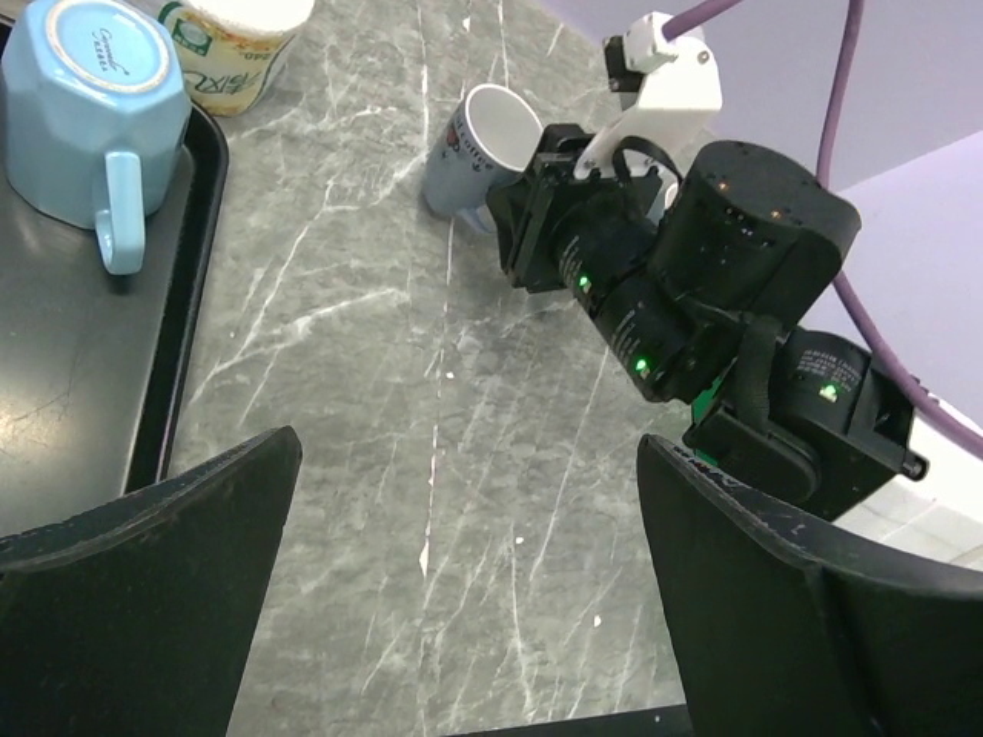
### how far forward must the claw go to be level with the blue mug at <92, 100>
175 millimetres

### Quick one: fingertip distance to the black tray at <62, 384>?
282 millimetres

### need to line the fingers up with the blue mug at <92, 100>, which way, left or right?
left

